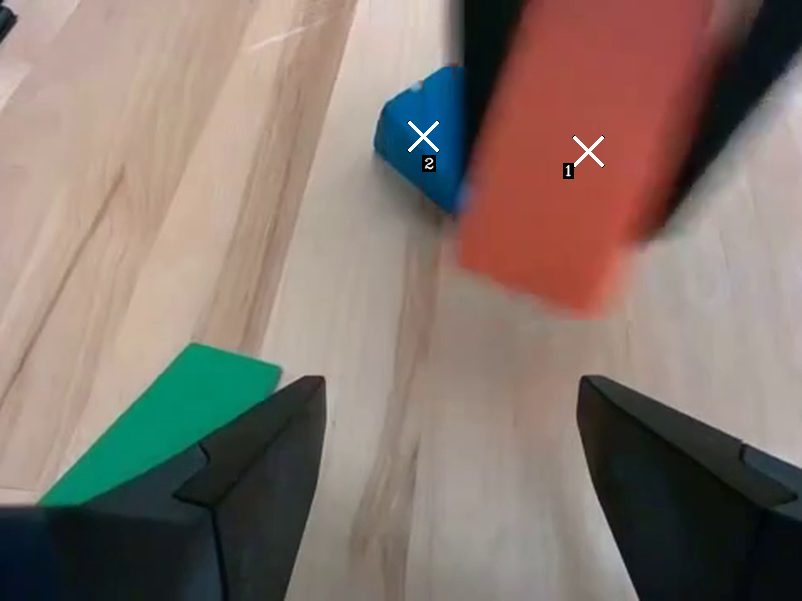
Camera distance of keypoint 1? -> ~8.1 cm
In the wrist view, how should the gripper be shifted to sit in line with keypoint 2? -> left by 0.4 cm, then up by 4.5 cm
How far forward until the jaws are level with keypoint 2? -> ~6.8 cm
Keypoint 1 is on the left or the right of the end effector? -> right
